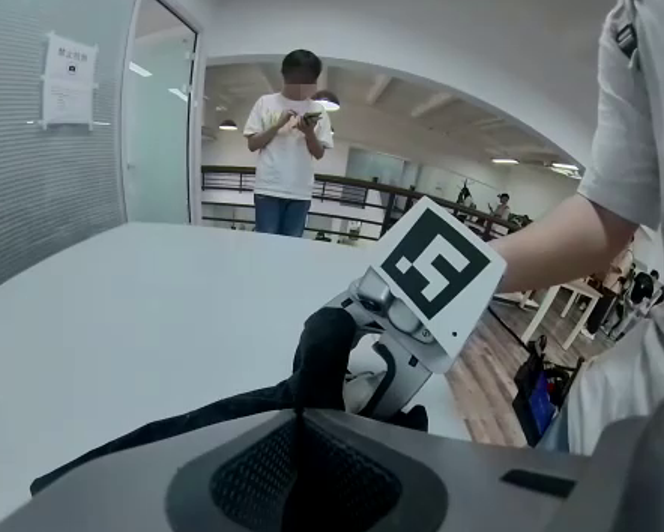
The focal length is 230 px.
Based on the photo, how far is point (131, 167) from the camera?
3.864ft

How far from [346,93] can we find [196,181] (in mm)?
4538

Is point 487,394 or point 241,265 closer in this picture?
point 241,265

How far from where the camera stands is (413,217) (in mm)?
154

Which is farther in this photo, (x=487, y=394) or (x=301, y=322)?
(x=487, y=394)

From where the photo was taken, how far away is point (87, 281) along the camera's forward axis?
323 millimetres

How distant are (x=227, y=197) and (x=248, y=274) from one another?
269.0cm

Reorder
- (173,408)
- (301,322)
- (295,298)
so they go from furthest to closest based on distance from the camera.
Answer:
1. (295,298)
2. (301,322)
3. (173,408)

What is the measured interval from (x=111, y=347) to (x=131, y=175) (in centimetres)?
165.1

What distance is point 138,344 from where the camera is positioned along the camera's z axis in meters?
0.23

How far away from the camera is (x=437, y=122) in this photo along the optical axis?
5.53 m

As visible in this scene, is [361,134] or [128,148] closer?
[128,148]

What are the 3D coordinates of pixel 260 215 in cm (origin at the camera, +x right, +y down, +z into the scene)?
(-44.4, -32.8, 139.2)

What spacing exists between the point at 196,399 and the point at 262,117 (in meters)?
1.51

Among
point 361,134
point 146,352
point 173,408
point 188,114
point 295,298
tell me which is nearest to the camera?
point 173,408

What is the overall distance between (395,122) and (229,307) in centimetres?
676.8

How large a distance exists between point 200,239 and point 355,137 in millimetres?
6220

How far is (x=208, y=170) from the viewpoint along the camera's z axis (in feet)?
7.85

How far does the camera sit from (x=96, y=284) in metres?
0.32

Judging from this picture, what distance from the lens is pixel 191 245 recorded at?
1.925 feet

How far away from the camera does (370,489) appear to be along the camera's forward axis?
0.183ft

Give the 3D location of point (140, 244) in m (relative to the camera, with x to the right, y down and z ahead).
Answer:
(-0.572, -0.085, 0.548)

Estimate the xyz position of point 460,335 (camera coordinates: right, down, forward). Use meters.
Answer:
(0.081, 0.041, 0.130)
